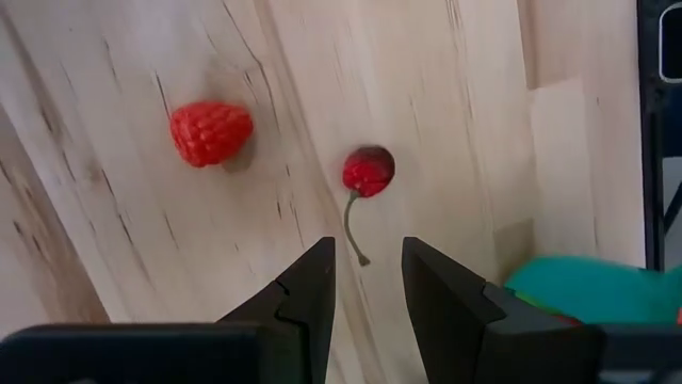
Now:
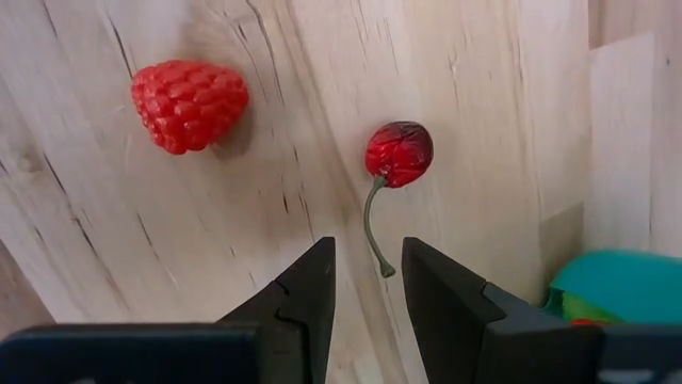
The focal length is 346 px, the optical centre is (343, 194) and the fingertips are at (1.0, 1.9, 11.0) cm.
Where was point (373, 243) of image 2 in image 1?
[350, 242]
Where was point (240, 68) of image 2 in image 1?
[247, 106]
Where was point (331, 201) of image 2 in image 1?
[315, 206]
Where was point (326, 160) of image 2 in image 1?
[312, 175]
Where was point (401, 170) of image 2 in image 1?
[370, 184]
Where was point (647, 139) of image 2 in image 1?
[586, 165]
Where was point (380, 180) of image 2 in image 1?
[355, 193]
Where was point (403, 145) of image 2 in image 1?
[370, 164]
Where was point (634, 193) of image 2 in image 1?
[578, 210]
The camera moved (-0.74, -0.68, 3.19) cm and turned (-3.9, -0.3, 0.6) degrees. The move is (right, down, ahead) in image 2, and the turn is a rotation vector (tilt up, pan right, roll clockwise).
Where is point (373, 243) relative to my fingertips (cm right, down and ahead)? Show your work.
Same point in image 1: (350, 242)
Lens distortion: small
With the camera's turn undone = (350, 242) rotated by (3.9, 0.3, -0.6) degrees = (352, 218)
Shift in y = 218 − 243 = -25 px
Pixels from centre = 218 − 194 = 24 px
Depth = (focal length × move down − pixels from centre × move ahead) ÷ shift = (346 × (-0.68) − 24 × 3.19) ÷ (-25) = (-235.28 − 76.56) ÷ (-25) = -311.84 ÷ (-25) = 12.5 cm
Right of the camera = (x − centre x) × depth ÷ focal length = (373 − 343) × 12.5 ÷ 346 = 1.1 cm
Down from the camera = (y − centre y) × depth ÷ focal length = (243 − 194) × 12.5 ÷ 346 = 1.8 cm
Offset = (right, down, depth) − fingertips = (1.1, 1.8, 12.5) − (1.0, 1.9, 11.0) = (0.1, -0.1, 1.5) cm
If I closed now, would that point be between the fingertips? maybe
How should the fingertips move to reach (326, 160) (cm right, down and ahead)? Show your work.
Same point in image 1: (312, 175)
Lens distortion: small
With the camera's turn undone = (312, 175) rotated by (3.9, 0.3, -0.6) degrees = (313, 152)
Shift in x = 313 − 326 = -13 px
Pixels from centre = 313 − 343 = -30 px
Depth = (focal length × move right − pixels from centre × move ahead) ÷ shift = (346 × (-0.74) − (-30) × 3.19) ÷ (-13) = (-256.04 − (-95.7)) ÷ (-13) = -160.34 ÷ (-13) = 12.3 cm
Right of the camera = (x − centre x) × depth ÷ focal length = (326 − 343) × 12.3 ÷ 346 = -0.6 cm
Down from the camera = (y − centre y) × depth ÷ focal length = (160 − 194) × 12.3 ÷ 346 = -1.2 cm
Offset = (right, down, depth) − fingertips = (-0.6, -1.2, 12.3) − (1.0, 1.9, 11.0) = (-1.6, -3.1, 1.3) cm
If I closed now, would that point be between the fingertips? no
